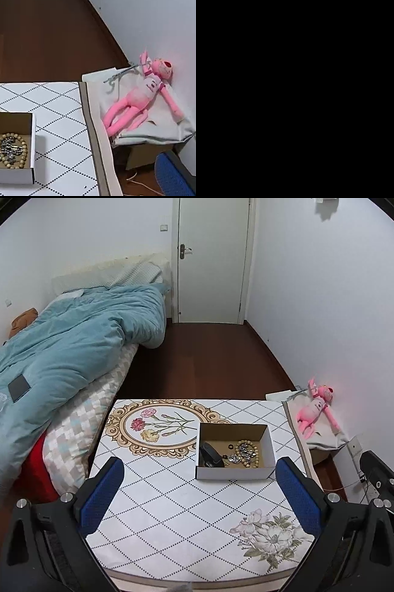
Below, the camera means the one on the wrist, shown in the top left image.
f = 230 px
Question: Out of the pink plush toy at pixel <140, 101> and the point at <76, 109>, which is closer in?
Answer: The point at <76, 109>

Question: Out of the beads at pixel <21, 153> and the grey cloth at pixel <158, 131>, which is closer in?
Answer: The beads

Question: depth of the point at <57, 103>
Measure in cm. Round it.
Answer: 55 cm

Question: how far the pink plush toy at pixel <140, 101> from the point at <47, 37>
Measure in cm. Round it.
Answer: 92 cm

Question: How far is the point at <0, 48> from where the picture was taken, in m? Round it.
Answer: 1.36 m

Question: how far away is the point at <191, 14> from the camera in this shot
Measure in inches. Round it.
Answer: 31 in

